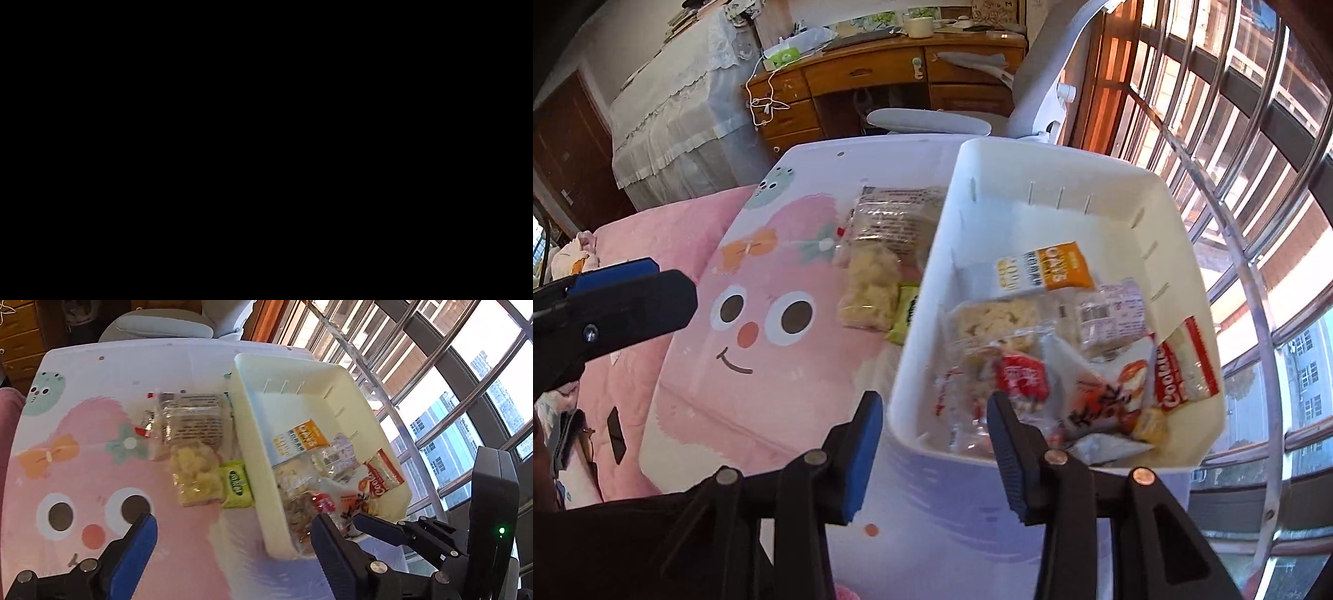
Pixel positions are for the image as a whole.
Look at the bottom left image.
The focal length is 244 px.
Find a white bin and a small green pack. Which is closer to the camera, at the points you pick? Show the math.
White bin: at (296, 371), depth ~ 43.1 cm
Small green pack: at (236, 484), depth ~ 33.6 cm
Comparison: 33.6 < 43.1
Answer: small green pack
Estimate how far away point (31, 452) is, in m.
0.30
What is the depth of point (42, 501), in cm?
26.9
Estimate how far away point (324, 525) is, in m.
0.10
